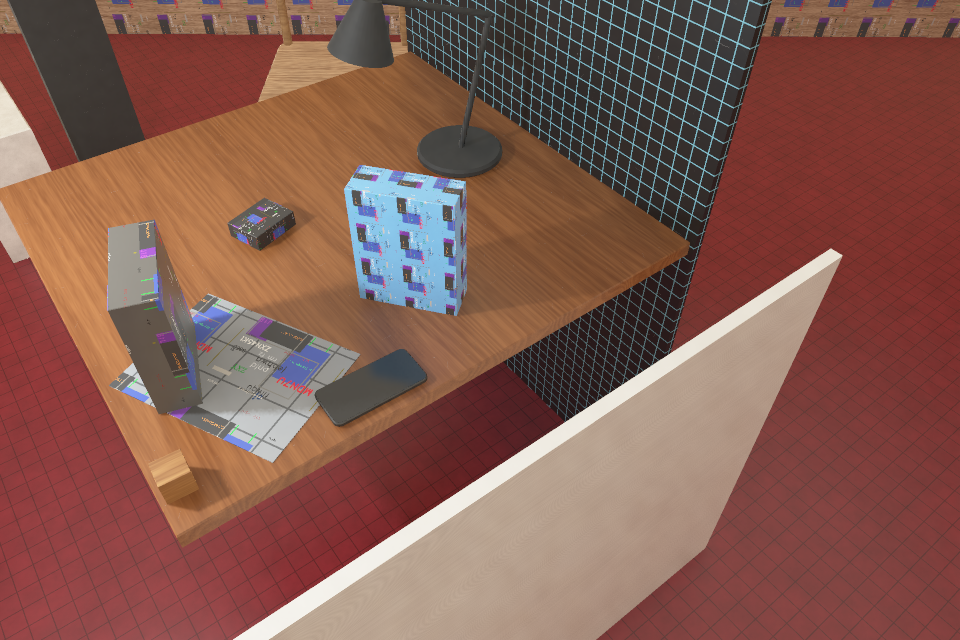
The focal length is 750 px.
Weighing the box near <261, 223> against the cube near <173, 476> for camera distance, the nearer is the cube.
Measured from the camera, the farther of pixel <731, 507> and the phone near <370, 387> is pixel <731, 507>.
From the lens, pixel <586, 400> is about 1.82 meters away.
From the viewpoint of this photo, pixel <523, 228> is 1.32 meters away.
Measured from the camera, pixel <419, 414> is 1.98 meters away.
